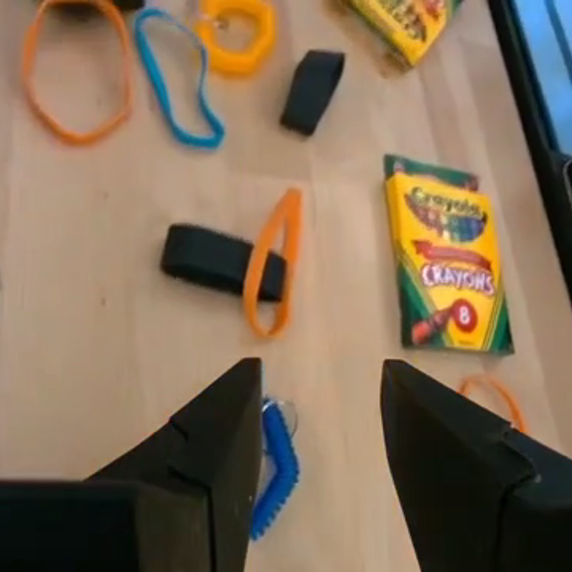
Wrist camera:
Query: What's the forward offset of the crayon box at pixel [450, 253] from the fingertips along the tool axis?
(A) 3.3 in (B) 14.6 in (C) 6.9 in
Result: C
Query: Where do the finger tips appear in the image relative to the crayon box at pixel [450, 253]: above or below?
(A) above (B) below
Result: B
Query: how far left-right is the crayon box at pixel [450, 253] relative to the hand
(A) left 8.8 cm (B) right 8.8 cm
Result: B
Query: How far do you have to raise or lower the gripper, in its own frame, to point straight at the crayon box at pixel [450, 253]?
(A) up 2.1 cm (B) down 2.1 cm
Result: B
